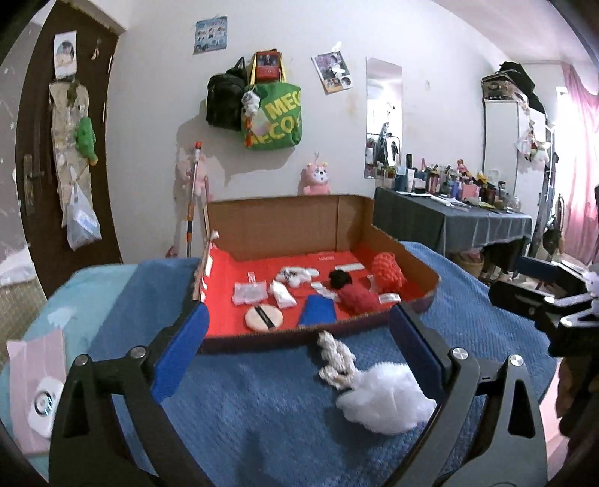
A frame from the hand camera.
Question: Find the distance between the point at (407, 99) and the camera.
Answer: 128.9 centimeters.

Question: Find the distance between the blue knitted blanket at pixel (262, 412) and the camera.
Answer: 18.6 centimeters.

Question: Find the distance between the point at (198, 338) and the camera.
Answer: 9.3 centimeters.

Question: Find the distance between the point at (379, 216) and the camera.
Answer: 145.0 centimeters.

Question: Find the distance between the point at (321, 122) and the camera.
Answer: 127.3 centimeters.

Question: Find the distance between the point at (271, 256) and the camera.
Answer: 51.0 centimeters.

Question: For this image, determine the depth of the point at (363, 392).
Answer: 17.0 centimeters.

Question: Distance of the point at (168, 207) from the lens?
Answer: 128.8 centimeters.

